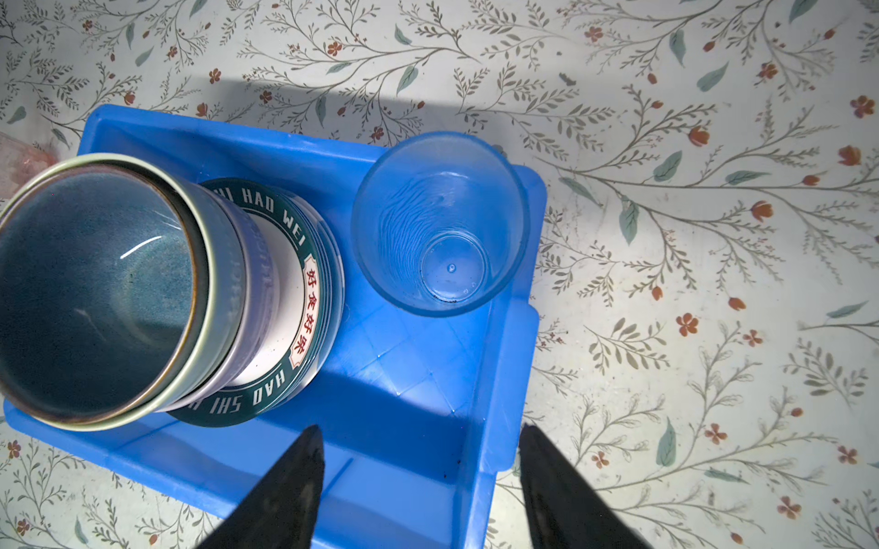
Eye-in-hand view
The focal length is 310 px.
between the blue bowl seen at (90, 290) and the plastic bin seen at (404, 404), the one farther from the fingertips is the blue bowl.
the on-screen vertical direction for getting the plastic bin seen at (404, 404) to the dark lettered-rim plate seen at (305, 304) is up
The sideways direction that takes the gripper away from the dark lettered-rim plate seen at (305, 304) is right.
